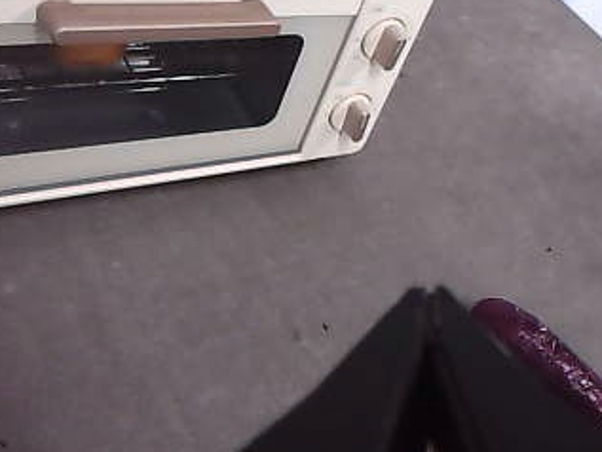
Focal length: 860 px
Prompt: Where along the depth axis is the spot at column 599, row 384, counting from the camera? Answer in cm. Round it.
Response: approx. 62 cm

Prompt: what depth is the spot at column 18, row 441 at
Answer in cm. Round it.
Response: approx. 52 cm

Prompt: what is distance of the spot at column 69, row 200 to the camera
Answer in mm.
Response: approx. 642 mm

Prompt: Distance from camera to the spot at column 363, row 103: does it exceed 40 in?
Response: no

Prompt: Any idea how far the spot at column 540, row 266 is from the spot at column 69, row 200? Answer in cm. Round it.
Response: approx. 39 cm

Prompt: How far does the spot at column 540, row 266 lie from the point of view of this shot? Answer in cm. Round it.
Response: approx. 74 cm

